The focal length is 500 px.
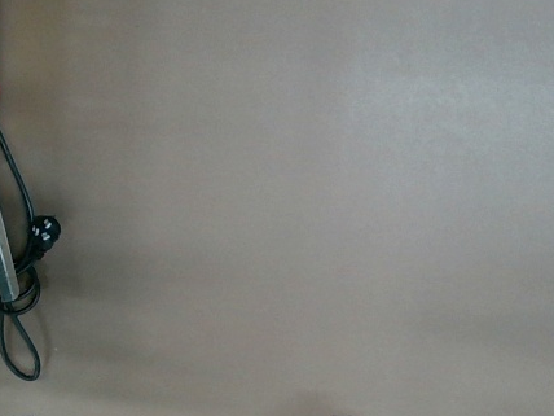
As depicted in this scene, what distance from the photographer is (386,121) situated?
1.956 feet

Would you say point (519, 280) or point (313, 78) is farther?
point (519, 280)

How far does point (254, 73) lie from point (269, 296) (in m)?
0.27

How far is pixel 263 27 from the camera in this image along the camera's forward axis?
57.7cm

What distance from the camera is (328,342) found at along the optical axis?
637 millimetres

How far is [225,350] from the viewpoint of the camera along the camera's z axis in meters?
0.63

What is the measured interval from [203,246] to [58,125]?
22.5 cm

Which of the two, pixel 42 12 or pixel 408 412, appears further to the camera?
pixel 408 412

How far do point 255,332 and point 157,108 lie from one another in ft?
0.98

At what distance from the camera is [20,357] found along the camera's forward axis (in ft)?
2.06

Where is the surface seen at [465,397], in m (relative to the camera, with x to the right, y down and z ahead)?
(0.244, 0.246, 0.655)

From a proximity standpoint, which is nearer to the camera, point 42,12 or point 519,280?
point 42,12

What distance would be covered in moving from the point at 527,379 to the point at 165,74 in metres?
0.59

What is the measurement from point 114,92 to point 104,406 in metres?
0.41

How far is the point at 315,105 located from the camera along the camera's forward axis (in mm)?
591

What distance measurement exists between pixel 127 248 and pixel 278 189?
0.656 ft

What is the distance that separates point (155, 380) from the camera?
2.090 ft

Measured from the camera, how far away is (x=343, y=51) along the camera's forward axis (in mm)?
584

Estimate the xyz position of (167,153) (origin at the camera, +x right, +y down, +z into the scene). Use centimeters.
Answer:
(-13.0, -6.4, 59.2)

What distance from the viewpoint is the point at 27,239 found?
591 mm

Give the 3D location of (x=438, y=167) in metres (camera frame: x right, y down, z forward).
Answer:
(0.186, -0.046, 0.606)
